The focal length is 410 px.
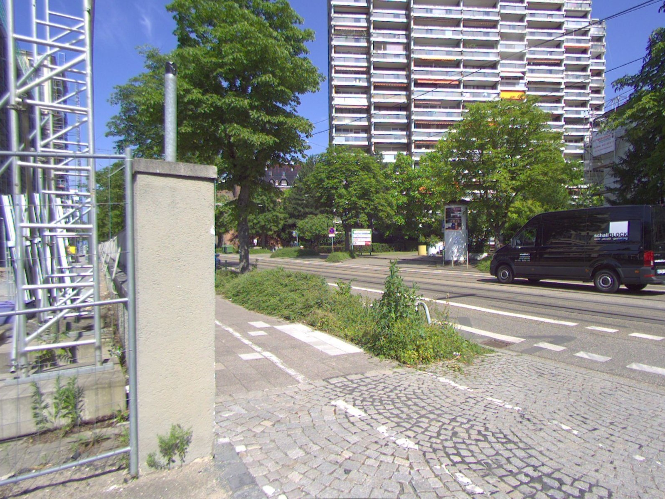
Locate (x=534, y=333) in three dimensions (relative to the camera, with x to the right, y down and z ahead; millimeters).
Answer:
(3639, 1445, 7147)

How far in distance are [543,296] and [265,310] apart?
7495 millimetres

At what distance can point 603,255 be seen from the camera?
11.8m

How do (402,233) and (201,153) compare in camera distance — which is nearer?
(201,153)

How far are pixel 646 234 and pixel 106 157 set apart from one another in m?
13.1

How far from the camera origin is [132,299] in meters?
2.61

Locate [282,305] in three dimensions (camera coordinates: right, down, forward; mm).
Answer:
(-1089, 1175, 9035)

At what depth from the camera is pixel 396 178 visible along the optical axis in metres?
48.8

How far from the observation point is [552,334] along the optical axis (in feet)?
22.9

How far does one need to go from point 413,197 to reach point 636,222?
139 feet

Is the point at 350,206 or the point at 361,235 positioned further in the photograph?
the point at 361,235

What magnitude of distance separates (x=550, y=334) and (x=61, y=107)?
7.42 metres

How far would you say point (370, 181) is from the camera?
37.2m

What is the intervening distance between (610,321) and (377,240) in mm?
47048

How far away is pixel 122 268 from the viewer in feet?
8.96

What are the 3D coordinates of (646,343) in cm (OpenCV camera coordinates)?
(491, 142, 612)

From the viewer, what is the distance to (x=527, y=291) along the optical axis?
12118mm

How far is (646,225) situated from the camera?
10964 millimetres

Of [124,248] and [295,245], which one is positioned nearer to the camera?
[124,248]

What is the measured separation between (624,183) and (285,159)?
19.0m

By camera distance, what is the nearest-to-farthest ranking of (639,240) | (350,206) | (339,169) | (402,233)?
1. (639,240)
2. (339,169)
3. (350,206)
4. (402,233)

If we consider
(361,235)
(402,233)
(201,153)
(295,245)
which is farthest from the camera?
(361,235)

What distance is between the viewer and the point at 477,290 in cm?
1253
